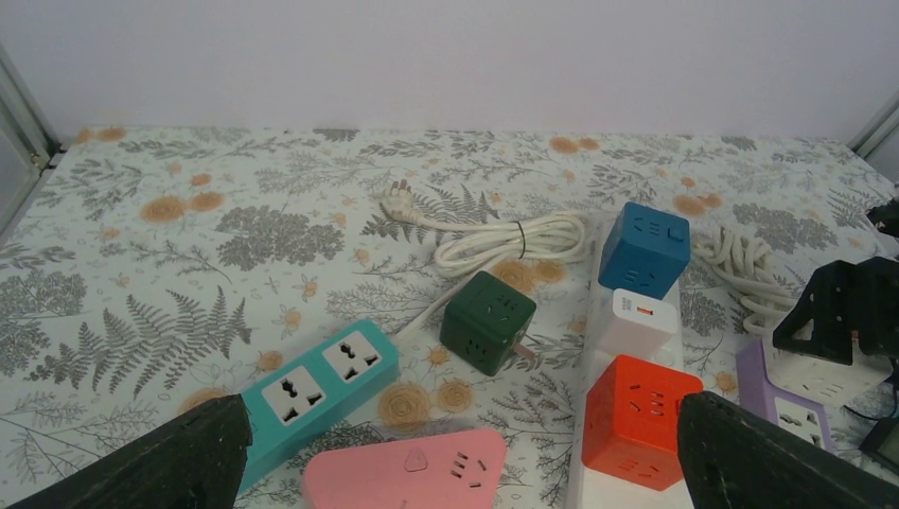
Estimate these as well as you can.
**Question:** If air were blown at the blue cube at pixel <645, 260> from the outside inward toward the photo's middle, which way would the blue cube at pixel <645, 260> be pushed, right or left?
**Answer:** left

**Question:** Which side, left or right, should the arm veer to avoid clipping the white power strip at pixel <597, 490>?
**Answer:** left

